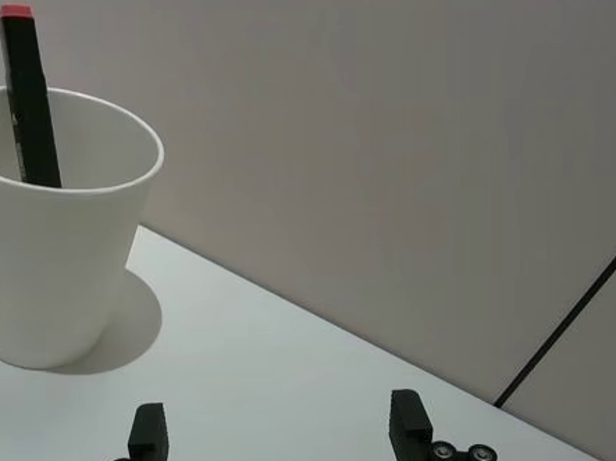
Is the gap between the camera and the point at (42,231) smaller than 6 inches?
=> No
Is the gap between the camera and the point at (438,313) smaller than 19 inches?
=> Yes
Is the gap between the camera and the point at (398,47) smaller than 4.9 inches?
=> No
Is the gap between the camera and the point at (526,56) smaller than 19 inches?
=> Yes
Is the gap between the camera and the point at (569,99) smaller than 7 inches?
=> No
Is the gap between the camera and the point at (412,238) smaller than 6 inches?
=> No
